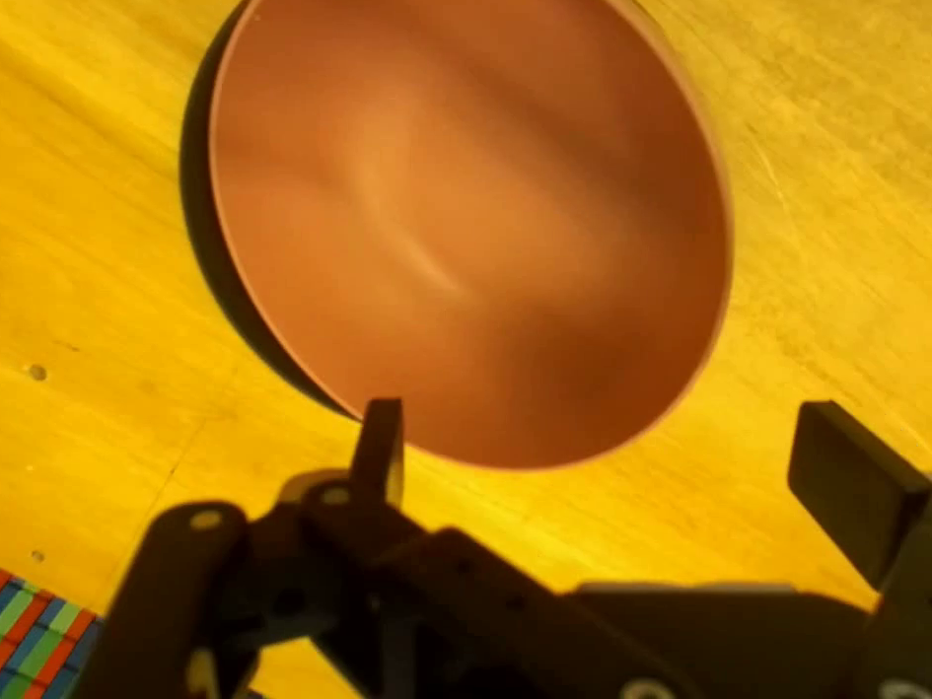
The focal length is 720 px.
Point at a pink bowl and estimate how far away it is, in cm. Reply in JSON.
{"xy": [468, 217], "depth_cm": 29.7}
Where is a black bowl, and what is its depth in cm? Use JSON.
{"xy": [206, 225], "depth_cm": 25.9}
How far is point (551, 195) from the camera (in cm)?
28.8
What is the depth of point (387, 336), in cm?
29.3
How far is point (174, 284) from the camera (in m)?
0.332
